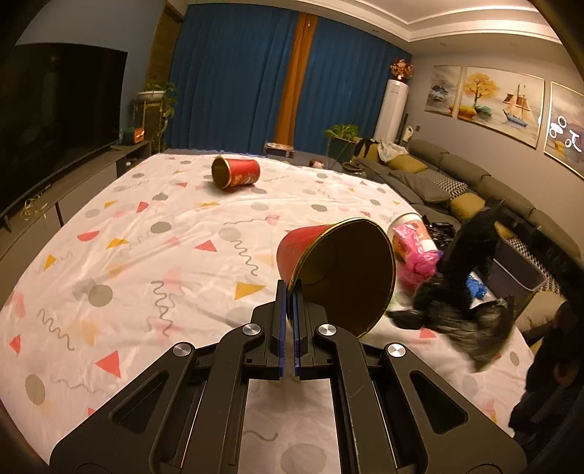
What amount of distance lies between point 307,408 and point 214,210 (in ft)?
1.004

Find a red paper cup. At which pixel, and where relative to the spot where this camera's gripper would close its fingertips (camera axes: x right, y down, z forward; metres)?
[328,269], offset (0.031, -0.005, 0.039)

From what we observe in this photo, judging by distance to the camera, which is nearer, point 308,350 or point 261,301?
point 308,350

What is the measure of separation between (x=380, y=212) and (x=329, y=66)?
10.388ft

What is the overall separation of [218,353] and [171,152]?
3.330m

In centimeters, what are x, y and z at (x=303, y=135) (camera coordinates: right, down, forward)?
(20.2, -143.7, 307.6)

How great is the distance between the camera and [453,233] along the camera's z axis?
32.4 centimetres

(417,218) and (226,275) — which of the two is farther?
(417,218)

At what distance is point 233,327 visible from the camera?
180 mm

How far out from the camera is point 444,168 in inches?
77.85

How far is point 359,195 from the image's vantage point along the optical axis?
0.544m

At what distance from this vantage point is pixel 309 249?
106 mm

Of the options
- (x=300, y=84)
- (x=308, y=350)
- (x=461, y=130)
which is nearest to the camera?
(x=308, y=350)

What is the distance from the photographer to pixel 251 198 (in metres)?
0.403

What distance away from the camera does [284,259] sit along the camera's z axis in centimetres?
13.3

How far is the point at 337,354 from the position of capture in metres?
0.066

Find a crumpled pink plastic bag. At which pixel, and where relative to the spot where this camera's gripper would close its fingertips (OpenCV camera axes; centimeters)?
(418, 261), offset (16.4, 0.2, 11.7)

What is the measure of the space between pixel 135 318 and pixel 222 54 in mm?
3413

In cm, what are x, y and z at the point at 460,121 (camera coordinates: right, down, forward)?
(205.0, -132.5, 183.1)
